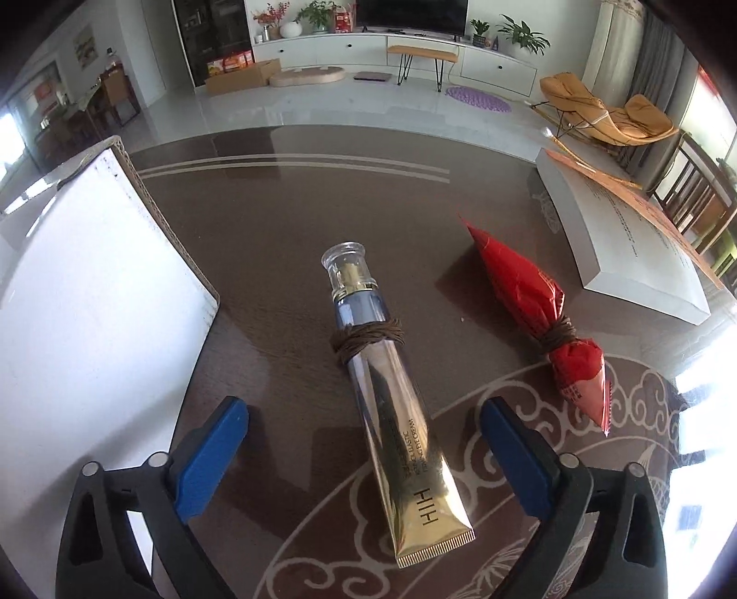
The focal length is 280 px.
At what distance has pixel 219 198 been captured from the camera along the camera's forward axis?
17.9 centimetres

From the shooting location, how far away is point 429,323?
131 mm

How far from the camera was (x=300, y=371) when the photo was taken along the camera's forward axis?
4.79 inches

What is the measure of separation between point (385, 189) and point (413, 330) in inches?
4.05

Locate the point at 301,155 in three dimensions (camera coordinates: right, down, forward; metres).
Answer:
(-0.048, -0.134, 0.199)

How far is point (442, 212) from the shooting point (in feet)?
0.542

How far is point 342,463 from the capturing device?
104 mm

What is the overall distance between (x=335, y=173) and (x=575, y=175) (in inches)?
7.60

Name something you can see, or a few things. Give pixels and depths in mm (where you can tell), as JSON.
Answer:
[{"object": "red wrapped packet", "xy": [539, 304], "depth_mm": 110}, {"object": "white box", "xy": [627, 249]}, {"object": "gold cosmetic tube", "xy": [392, 415], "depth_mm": 98}, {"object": "dark table", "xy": [277, 221], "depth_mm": 163}]

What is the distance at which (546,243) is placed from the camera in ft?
0.511

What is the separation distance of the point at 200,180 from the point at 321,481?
0.789 feet

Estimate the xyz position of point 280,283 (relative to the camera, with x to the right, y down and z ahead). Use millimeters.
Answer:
(-42, -19, 143)

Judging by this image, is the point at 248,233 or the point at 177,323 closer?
the point at 177,323

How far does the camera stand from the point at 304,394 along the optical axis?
11.7cm

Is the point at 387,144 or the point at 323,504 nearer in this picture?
the point at 323,504

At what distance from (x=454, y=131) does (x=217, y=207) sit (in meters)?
1.487

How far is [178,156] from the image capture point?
0.734ft

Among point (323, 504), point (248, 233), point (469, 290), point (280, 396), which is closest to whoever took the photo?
point (323, 504)
